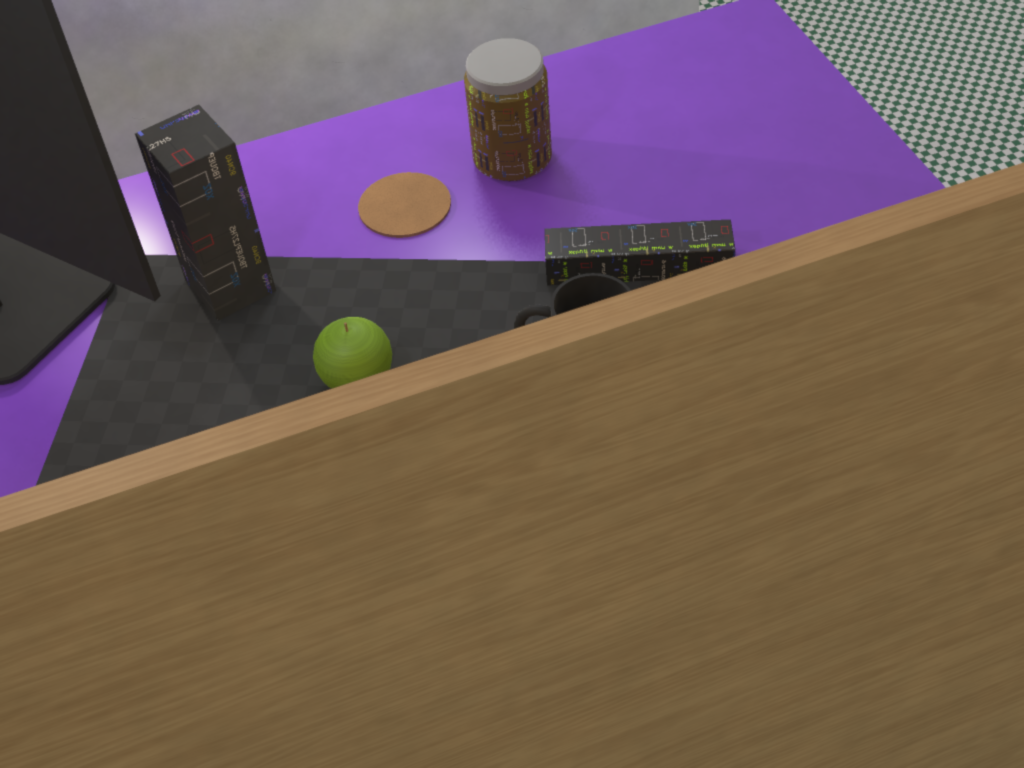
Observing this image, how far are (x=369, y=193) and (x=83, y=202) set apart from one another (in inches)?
15.24

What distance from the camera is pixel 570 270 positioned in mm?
1368

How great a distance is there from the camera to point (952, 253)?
748 mm

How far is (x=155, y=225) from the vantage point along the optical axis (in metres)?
1.48

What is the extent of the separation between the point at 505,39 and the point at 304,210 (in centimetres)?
27.8

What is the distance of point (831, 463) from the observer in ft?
2.81

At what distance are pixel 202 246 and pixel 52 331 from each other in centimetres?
19.1

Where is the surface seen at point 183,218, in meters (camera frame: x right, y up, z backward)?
(-0.303, 0.153, -1.279)

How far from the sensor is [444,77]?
1.85 m

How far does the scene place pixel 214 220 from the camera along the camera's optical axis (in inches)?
51.19

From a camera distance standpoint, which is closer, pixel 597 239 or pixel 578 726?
pixel 578 726

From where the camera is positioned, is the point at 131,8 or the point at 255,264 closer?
the point at 255,264

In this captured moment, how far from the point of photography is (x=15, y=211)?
48.99 inches

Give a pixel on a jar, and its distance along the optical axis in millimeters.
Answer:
(508, 109), 1410 millimeters

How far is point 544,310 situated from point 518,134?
0.893 ft

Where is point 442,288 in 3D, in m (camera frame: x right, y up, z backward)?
(-0.070, 0.096, -1.392)

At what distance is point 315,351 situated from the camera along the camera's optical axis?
50.35 inches

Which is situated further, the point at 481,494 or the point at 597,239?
the point at 597,239
